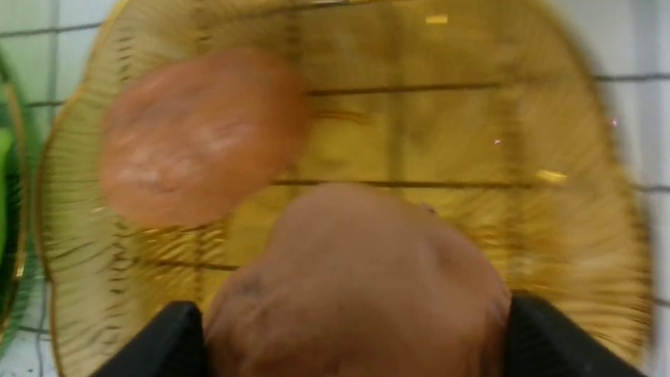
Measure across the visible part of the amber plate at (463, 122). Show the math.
Actual span ≈ 23.8 cm
Edge pixels: (42, 156), (612, 130)
Span in pixels = √((612 − 42)² + (156 − 130)²) = 571 px
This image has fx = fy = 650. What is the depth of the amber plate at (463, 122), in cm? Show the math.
Depth = focal length × actual span ÷ span in pixels = 650 × 23.8 ÷ 571 = 27.1 cm
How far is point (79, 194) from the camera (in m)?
0.30
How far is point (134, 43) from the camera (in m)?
0.29
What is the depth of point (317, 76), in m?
0.28
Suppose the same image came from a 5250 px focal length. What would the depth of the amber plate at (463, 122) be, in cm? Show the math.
Depth = focal length × actual span ÷ span in pixels = 5250 × 23.8 ÷ 571 = 218.8 cm
